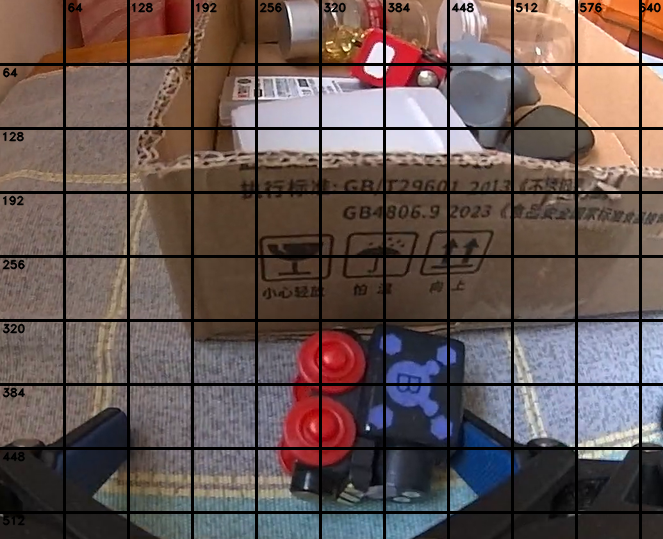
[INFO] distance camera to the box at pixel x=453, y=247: 14 cm
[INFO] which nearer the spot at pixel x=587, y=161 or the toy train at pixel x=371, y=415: the toy train at pixel x=371, y=415
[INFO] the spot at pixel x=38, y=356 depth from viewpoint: 15 cm
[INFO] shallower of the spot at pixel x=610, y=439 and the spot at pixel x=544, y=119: the spot at pixel x=610, y=439
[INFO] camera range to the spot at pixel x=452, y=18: 28 cm
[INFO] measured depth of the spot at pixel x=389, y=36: 22 cm
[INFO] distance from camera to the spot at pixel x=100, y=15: 41 cm
